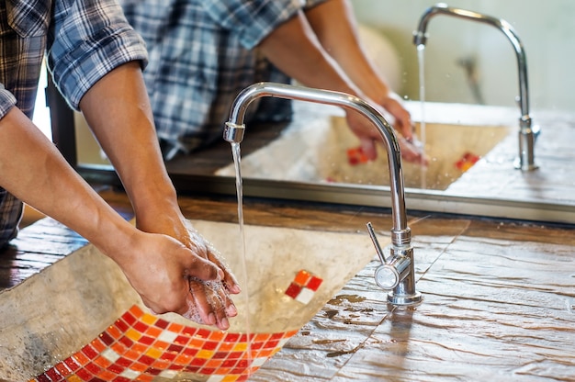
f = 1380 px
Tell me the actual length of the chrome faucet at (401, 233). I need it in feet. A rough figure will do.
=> It measures roughly 1 foot.
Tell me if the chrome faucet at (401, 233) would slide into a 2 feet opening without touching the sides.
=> Yes.
